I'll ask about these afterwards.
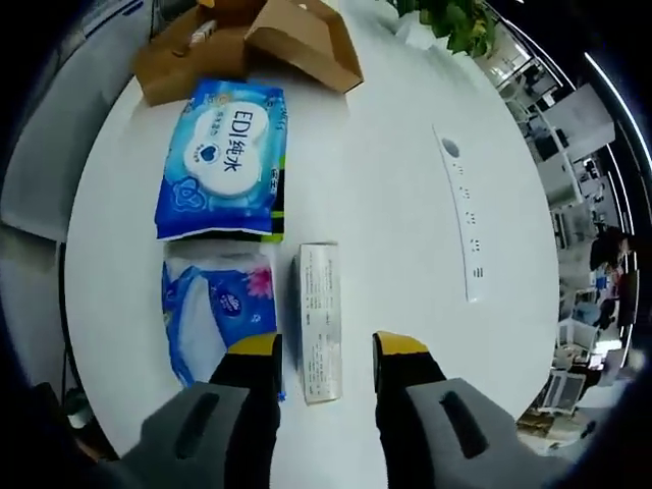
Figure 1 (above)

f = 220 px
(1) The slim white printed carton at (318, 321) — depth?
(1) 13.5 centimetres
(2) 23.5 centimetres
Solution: 1
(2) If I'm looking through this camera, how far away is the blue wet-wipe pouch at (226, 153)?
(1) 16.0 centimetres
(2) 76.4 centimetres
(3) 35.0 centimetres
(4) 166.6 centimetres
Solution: 1
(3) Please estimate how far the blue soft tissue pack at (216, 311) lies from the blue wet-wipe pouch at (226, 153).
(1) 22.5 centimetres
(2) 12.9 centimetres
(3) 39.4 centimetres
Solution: 2
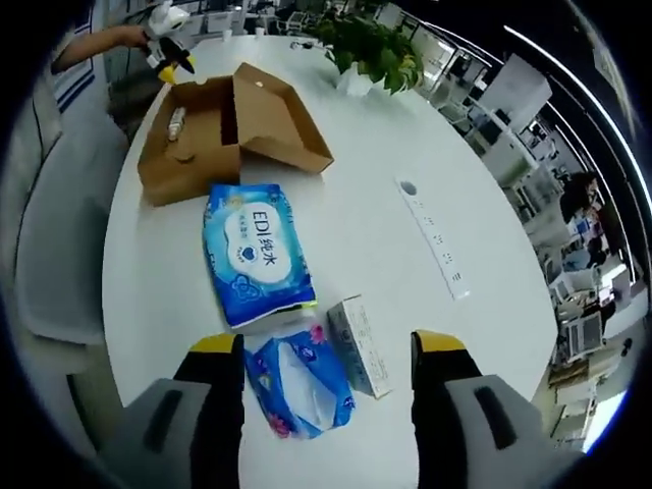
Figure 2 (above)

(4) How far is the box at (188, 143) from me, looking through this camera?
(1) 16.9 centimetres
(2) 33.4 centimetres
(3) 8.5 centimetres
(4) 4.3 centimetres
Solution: 2
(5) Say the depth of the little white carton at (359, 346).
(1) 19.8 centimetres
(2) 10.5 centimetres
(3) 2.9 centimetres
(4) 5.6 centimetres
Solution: 1
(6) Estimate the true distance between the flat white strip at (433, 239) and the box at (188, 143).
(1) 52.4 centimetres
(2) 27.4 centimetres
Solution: 1
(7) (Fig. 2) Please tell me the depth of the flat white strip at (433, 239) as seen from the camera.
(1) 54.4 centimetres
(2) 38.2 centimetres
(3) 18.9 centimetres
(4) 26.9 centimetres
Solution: 2
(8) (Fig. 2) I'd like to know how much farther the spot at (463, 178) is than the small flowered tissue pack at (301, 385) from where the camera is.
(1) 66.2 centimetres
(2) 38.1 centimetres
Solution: 2
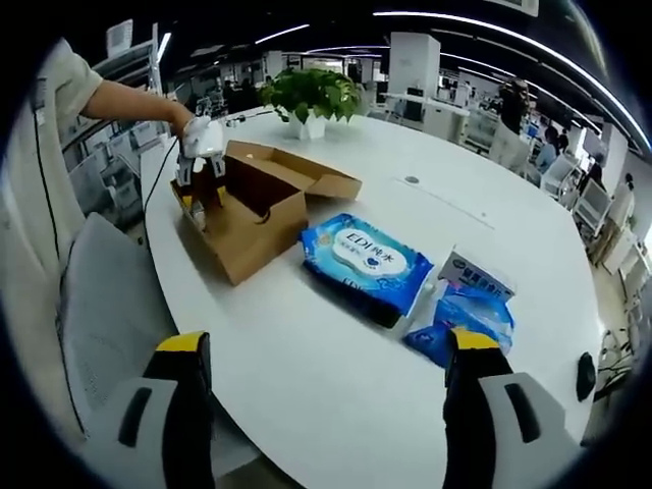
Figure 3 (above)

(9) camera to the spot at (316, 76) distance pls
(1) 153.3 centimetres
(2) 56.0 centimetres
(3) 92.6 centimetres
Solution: 2
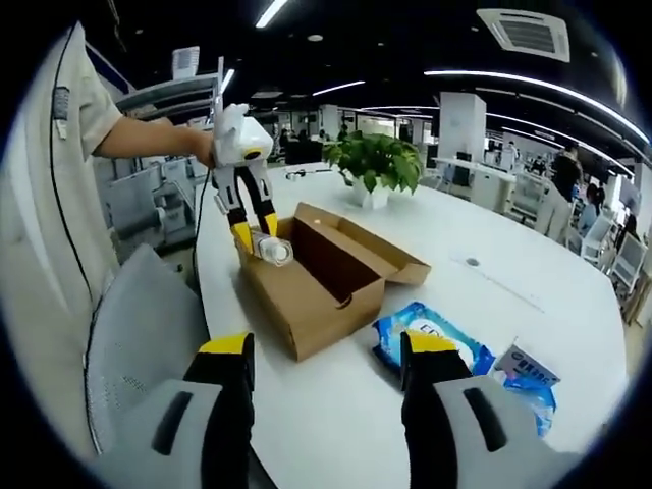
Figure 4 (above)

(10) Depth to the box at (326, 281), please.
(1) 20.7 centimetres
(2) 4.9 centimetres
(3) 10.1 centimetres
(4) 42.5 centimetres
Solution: 4
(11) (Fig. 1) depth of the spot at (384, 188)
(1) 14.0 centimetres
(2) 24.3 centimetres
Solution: 2
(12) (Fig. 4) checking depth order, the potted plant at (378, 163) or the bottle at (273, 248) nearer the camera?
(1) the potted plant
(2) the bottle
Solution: 2
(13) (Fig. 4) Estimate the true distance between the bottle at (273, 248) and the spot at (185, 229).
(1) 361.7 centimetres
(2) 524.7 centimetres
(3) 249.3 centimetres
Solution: 3
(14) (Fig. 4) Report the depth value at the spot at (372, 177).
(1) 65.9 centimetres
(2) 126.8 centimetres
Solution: 1
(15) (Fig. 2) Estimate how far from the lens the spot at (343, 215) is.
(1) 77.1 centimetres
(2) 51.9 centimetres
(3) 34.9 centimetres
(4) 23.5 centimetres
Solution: 3
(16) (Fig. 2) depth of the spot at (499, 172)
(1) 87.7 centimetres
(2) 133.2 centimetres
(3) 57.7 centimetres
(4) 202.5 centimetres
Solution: 4
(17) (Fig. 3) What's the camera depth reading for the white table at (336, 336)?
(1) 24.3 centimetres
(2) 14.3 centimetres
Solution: 1
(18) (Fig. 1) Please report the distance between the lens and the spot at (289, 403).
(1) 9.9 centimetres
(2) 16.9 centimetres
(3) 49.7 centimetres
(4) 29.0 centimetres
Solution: 2
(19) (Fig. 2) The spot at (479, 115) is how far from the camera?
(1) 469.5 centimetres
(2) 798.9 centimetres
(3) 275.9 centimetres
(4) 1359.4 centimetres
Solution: 3
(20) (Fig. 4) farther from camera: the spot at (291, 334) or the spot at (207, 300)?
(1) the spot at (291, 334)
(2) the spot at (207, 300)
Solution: 2
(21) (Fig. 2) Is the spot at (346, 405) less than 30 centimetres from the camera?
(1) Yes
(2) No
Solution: 1
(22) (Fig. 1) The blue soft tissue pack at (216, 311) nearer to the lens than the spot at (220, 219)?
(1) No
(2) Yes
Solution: 2
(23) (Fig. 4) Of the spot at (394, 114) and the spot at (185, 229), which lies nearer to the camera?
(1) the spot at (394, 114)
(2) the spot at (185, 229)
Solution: 2
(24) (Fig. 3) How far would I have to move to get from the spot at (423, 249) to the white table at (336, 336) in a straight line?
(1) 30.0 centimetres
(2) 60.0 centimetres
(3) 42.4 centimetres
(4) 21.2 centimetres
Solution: 4
